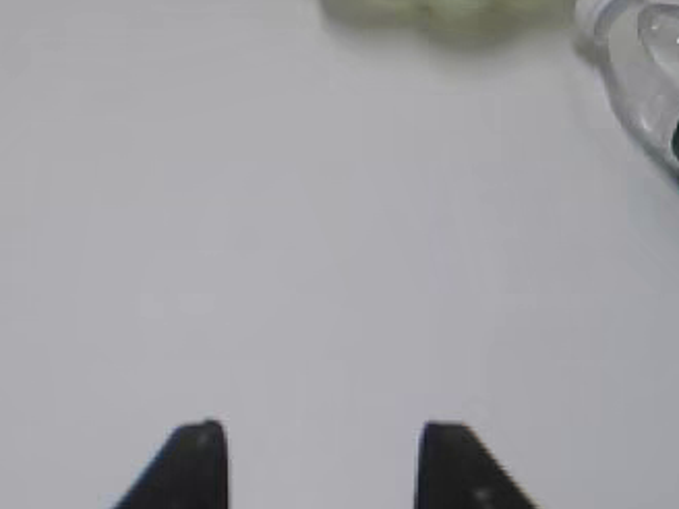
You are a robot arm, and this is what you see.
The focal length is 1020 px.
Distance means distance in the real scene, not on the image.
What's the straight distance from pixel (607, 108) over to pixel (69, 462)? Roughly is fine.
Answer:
303 millimetres
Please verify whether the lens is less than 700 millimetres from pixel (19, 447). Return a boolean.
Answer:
true
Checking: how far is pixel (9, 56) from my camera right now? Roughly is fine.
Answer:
543 millimetres from the camera.
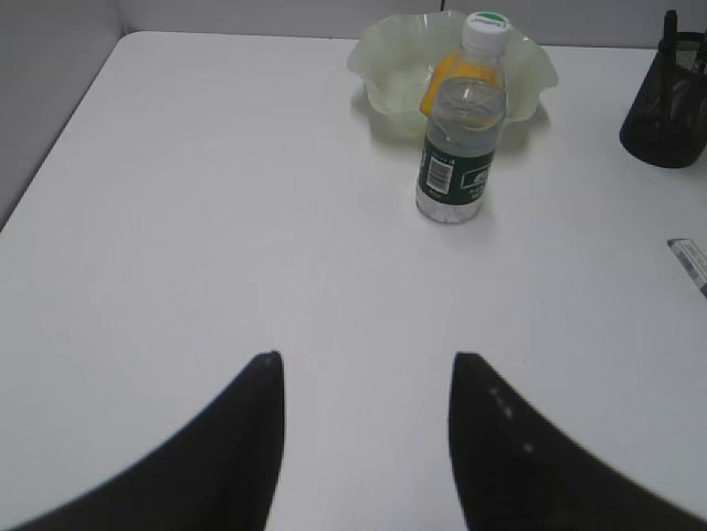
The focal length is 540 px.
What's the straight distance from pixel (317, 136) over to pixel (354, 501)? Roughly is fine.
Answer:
353 millimetres
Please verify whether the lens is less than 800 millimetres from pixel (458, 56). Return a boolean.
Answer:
true
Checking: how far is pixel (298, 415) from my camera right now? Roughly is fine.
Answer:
358 millimetres from the camera.
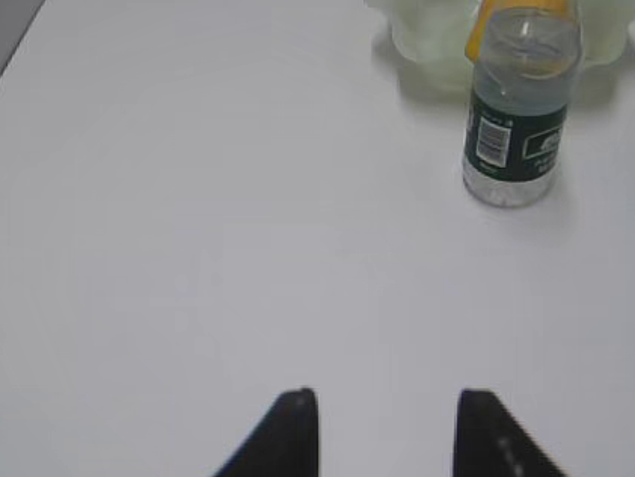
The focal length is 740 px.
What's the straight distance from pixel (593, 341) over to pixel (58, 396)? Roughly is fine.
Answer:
288 millimetres
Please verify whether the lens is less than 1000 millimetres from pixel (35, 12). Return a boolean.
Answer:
true
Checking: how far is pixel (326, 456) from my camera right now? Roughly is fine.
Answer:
367 millimetres from the camera.
